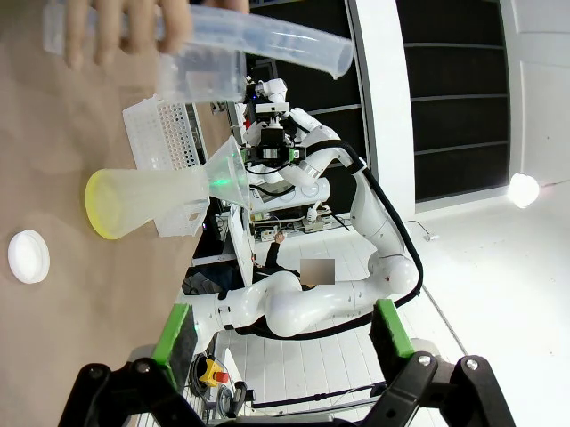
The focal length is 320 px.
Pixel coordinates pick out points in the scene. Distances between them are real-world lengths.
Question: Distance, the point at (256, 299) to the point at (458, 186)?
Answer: Between the point at (256, 299) and the point at (458, 186), the distance is 201.8 in.

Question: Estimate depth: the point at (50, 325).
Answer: The depth of the point at (50, 325) is 10.3 in.

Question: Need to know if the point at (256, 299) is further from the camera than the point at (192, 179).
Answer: Yes.

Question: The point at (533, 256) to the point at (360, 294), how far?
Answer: The actual distance between the point at (533, 256) and the point at (360, 294) is close to 156.2 in.

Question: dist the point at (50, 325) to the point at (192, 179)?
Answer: The Euclidean distance from the point at (50, 325) to the point at (192, 179) measures 9.9 in.

